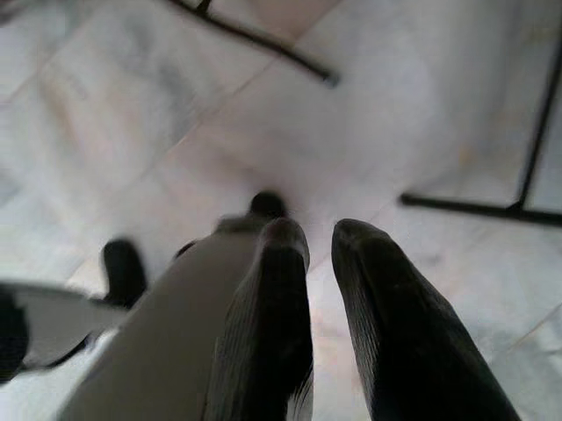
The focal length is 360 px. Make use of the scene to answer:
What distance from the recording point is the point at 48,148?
0.66 meters

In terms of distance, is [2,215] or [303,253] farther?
[2,215]

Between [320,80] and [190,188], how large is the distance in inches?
11.87

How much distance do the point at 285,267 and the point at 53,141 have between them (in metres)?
0.74

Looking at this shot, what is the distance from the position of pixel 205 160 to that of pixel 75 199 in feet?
0.84

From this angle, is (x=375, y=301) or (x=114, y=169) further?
(x=114, y=169)

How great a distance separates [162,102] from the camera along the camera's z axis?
0.64m

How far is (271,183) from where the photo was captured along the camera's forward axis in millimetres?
634

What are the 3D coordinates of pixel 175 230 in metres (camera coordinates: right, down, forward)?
(-0.192, 0.043, 0.645)

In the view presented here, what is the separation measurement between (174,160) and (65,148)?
0.21m

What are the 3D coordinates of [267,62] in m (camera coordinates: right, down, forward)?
(-0.023, -0.255, 0.626)

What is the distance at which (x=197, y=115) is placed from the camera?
2.092ft

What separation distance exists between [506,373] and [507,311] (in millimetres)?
112

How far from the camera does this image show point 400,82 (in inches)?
24.32

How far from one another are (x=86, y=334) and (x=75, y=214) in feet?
1.00

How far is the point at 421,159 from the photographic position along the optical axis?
2.033ft

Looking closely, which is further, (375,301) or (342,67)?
(342,67)

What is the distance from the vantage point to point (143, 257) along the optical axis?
650 mm

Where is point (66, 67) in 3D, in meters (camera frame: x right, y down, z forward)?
(-0.396, -0.257, 0.652)

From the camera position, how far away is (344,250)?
0.274ft

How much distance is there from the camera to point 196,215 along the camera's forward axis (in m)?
0.64
